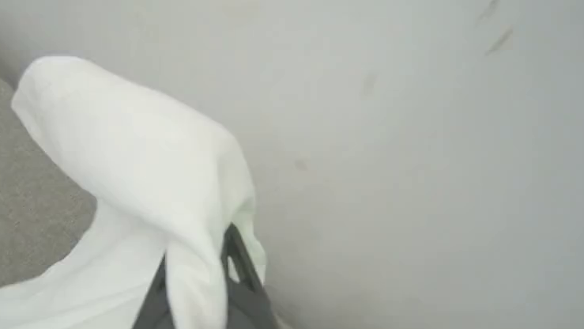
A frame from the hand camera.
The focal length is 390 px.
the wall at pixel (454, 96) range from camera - 24.0 cm
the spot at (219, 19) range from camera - 26.3 cm
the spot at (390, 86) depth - 24.9 cm
